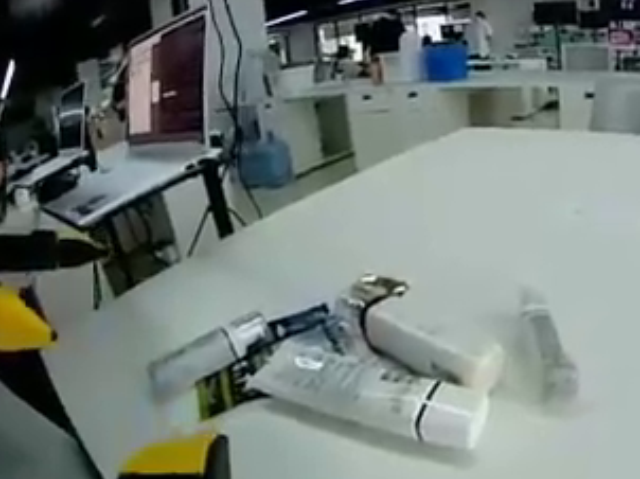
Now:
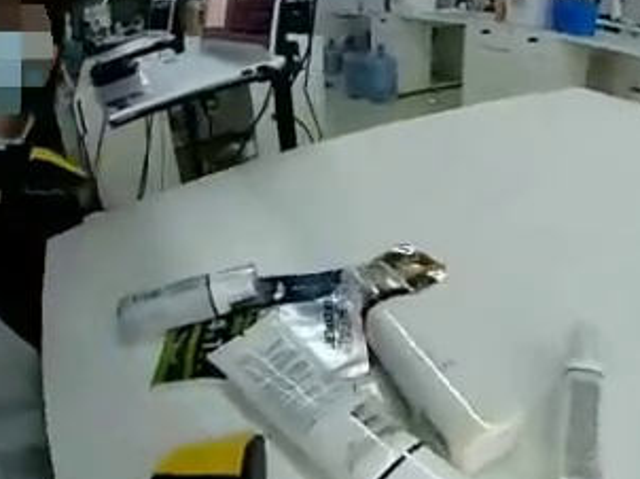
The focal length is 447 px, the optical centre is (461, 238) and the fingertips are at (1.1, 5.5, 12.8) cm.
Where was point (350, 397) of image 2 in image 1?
[375, 371]
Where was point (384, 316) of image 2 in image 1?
[379, 315]
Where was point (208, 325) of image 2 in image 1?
[232, 367]
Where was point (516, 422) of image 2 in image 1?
[498, 352]
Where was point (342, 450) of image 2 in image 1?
[386, 403]
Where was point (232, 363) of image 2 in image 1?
[271, 379]
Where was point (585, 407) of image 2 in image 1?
[546, 330]
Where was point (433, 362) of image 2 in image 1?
[425, 332]
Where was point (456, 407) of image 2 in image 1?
[454, 354]
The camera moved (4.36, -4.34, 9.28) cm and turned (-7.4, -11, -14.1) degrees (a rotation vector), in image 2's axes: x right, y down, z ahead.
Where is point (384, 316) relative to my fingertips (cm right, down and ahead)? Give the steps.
Match in image 1: (379, 315)
Lens distortion: small
Corrected for the turn = (379, 315) rotated by (7.4, 11, 14.1) degrees = (457, 245)
Disparity in x = 457 - 384 = 73 px
Pixels from centre = 457 - 461 = -4 px
Depth = (focal length · move right - pixels from centre · move ahead) / disparity = (447 · 4.36 - (-4) · 9.28) / 73 = (1948.92 - (-37.12)) / 73 = 1986.04 / 73 = 27.2 cm
Right of the camera ≈ -4.8 cm
Down from the camera ≈ 4.9 cm
From the fingertips = (right, down, depth) - fingertips = (-4.8, 4.9, 27.2) - (1.1, 5.5, 12.8) = (-5.9, -0.6, 14.4) cm
Would closing now pinch that exact spot? no
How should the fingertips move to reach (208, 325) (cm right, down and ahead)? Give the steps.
Match in image 1: (232, 367)
Lens distortion: noticeable, but triangulation still works here
Corrected for the turn = (232, 367) rotated by (7.4, 11, 14.1) degrees = (320, 256)
Disparity in x = 320 - 208 = 112 px
Pixels from centre = 320 - 461 = -141 px
Depth = (focal length · move right - pixels from centre · move ahead) / disparity = (447 · 4.36 - (-141) · 9.28) / 112 = (1948.92 - (-1308.48)) / 112 = 3257.4 / 112 = 29.1 cm
Right of the camera ≈ -18.9 cm
Down from the camera ≈ 6.5 cm
From the fingertips = (right, down, depth) - fingertips = (-18.9, 6.5, 29.1) - (1.1, 5.5, 12.8) = (-20.0, 1.0, 16.3) cm
Would closing now pinch that exact spot? no
